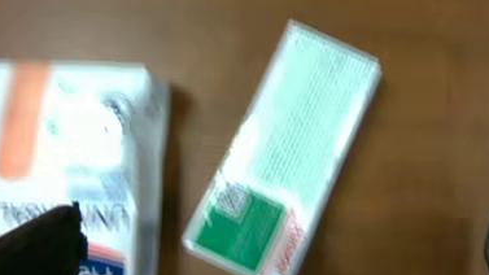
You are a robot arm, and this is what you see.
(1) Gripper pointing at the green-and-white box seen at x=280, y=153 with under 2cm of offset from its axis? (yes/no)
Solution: no
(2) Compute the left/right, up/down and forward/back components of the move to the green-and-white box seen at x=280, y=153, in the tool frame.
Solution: left 0.3cm, down 4.9cm and forward 9.6cm
